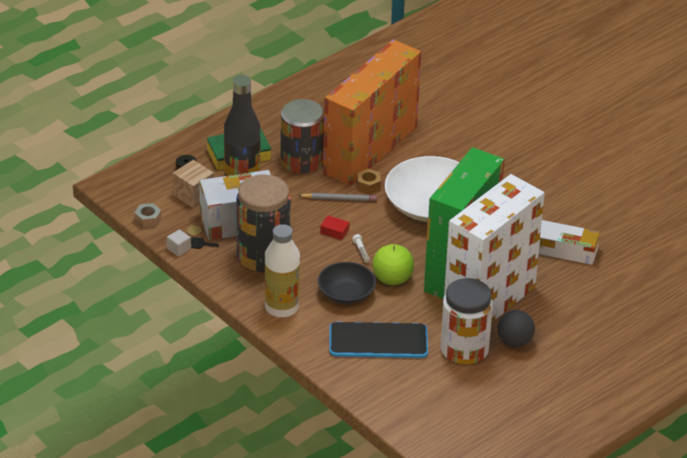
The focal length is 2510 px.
[request] Tell me the distance from the viewpoint to the phone located at [378, 340].
[a] 8.1 meters
[b] 3.9 meters
[reply] b
[request] So how far away from us is the block located at [334, 227] in this picture?
[a] 2.5 meters
[b] 6.8 meters
[c] 4.1 meters
[reply] c
[request] Say the depth of point [264, 83].
[a] 5.6 meters
[b] 2.6 meters
[reply] a
[request] Estimate how far from the lens point [576, 355] is.
[a] 7.5 meters
[b] 3.9 meters
[c] 14.4 meters
[reply] b
